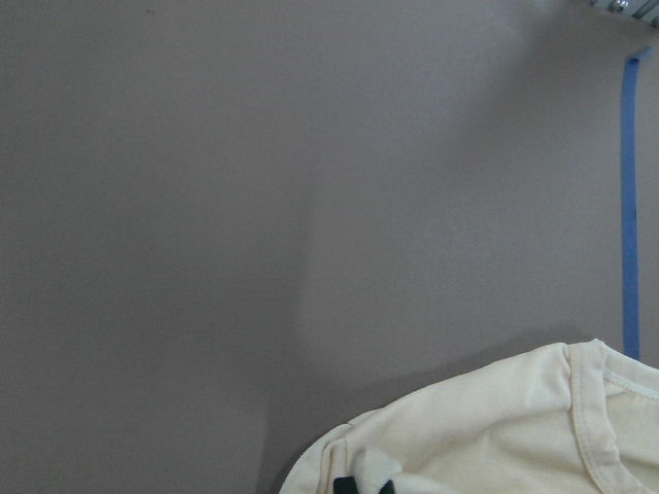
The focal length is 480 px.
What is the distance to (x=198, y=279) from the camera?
8.40 inches

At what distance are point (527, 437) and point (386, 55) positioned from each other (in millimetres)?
209

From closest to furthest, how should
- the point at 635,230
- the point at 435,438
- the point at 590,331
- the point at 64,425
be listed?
1. the point at 64,425
2. the point at 435,438
3. the point at 590,331
4. the point at 635,230

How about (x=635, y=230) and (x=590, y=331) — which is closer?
(x=590, y=331)

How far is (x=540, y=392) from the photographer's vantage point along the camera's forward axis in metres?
0.231

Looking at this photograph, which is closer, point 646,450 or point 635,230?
point 646,450

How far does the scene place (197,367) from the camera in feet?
0.671

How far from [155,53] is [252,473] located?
0.200m

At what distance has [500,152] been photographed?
263mm

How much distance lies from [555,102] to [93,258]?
26.1 centimetres

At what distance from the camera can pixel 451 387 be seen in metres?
0.224

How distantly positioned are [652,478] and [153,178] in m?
0.279

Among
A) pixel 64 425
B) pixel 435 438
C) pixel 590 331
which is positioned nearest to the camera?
pixel 64 425

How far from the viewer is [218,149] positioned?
230 millimetres

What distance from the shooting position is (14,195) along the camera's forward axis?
0.205m

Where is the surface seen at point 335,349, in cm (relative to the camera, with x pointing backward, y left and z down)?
(-21.9, -0.2, 4.6)

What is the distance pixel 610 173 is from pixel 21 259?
305mm

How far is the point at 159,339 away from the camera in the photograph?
204mm

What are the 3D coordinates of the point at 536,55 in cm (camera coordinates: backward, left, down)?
(-28.5, -12.3, -11.6)

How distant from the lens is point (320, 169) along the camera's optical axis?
9.39 inches

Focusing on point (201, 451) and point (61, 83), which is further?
point (61, 83)

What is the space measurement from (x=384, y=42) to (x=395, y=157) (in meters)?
0.069

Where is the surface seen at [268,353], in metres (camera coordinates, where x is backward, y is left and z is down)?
(-0.212, 0.027, 0.046)
